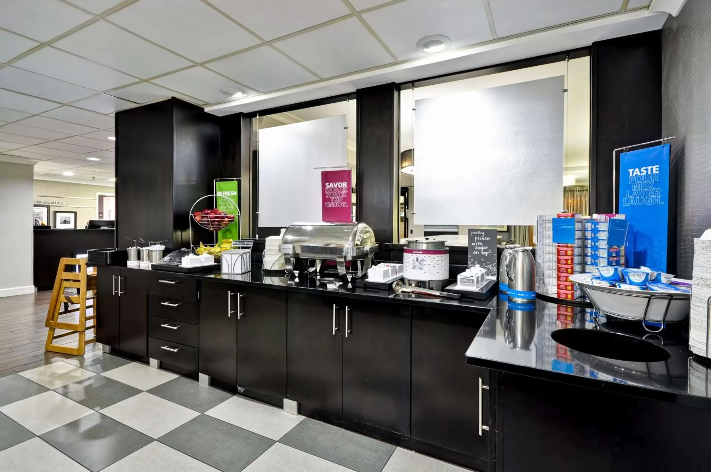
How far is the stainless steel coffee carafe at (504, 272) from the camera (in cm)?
188.4
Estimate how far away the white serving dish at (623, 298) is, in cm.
112.7
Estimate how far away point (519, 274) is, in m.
1.67
